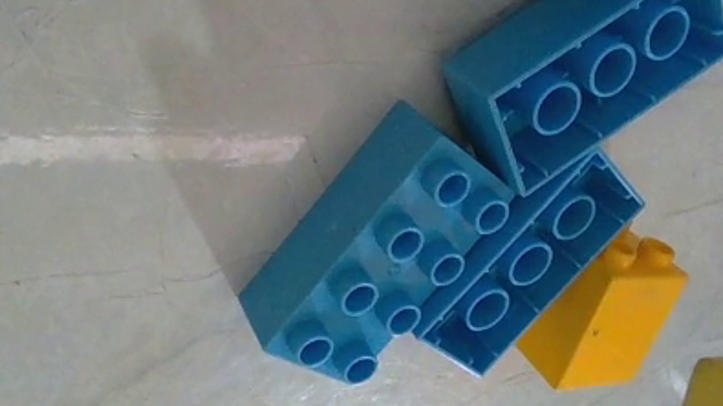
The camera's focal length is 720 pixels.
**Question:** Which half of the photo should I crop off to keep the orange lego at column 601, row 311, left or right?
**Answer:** Left.

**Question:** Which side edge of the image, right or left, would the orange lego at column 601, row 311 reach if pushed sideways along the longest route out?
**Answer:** Left.

